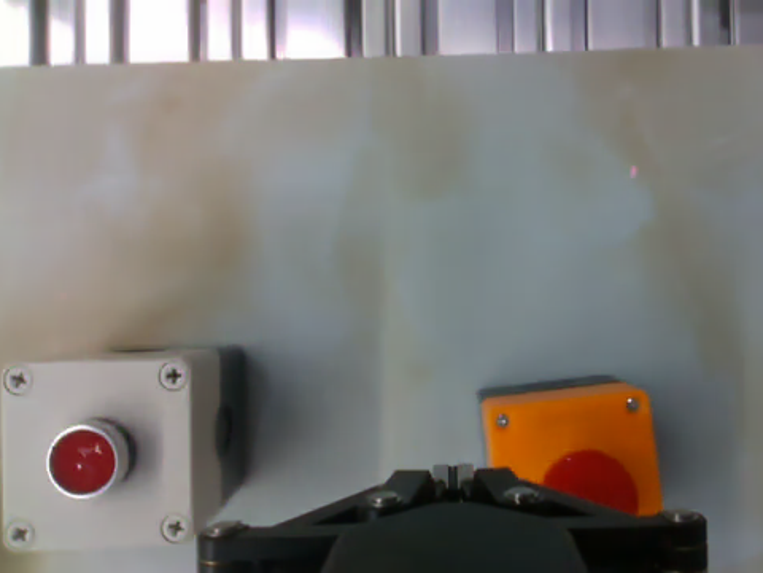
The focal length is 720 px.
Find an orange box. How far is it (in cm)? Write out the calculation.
Position in the image: (571, 446)
Edges: (486, 457), (656, 443)
Apparent size = sqrt((656 - 486)^2 + (457 - 443)^2) = 171 px
Actual size: about 7.4 cm
Depth = focal length * actual size / apparent size = 720 * 7.4 / 171 = 31.2 cm
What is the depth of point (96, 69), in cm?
36.8
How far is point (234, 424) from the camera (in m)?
0.35
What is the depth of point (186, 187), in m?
0.37
